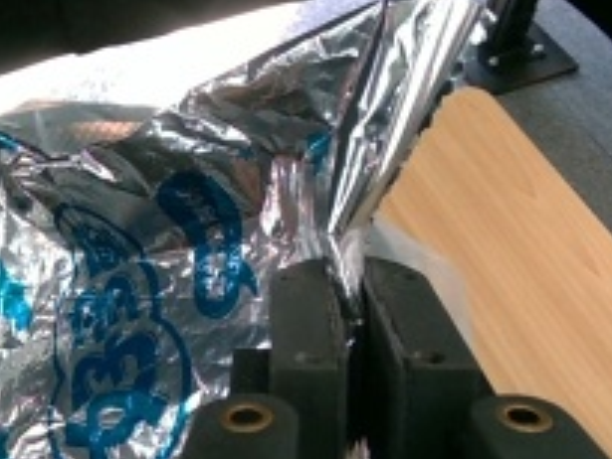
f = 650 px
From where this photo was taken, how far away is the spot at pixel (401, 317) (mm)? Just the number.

89

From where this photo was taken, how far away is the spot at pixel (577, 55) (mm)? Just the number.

1791

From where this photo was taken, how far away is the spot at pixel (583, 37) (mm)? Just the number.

1840

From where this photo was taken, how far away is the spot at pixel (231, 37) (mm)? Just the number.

1779

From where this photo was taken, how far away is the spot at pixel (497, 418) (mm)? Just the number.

71

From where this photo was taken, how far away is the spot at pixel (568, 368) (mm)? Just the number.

511

